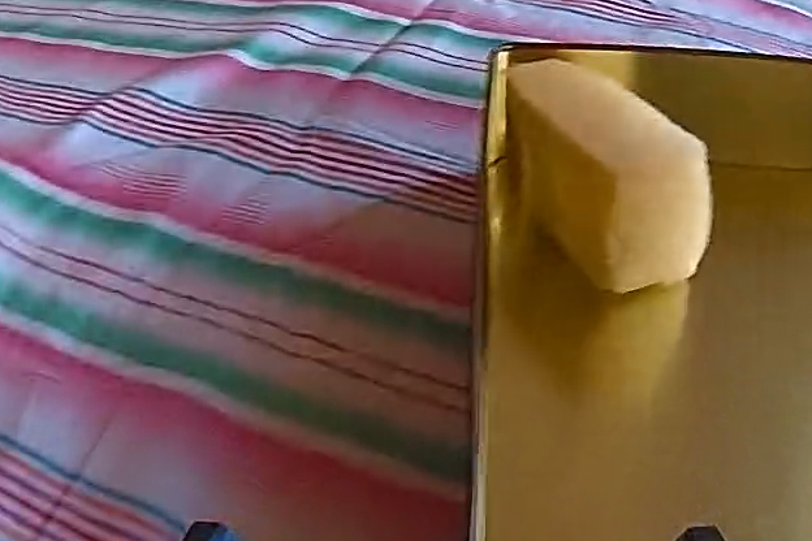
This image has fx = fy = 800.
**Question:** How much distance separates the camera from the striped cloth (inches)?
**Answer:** 10.9 in

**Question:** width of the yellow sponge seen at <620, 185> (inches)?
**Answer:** 2.4 in

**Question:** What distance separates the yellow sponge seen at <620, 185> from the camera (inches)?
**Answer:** 9.0 in

